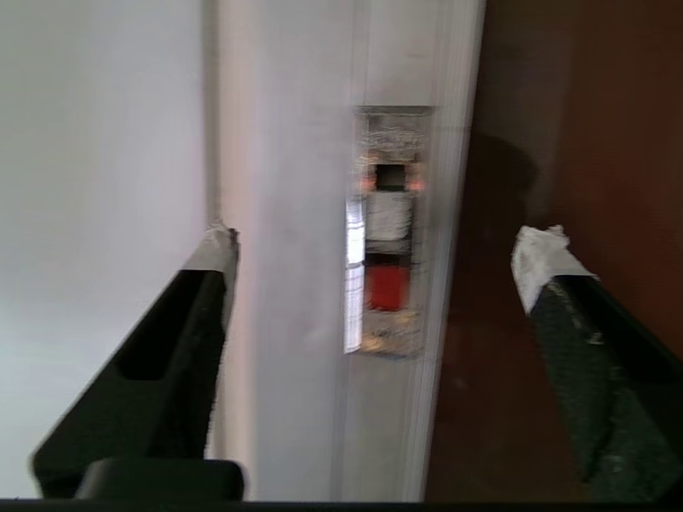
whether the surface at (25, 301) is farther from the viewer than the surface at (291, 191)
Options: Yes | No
Yes
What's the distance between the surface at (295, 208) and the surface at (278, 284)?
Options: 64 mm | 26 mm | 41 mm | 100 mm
64 mm
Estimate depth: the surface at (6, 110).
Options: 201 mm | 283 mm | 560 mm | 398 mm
398 mm
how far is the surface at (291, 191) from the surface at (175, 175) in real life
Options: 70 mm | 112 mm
112 mm
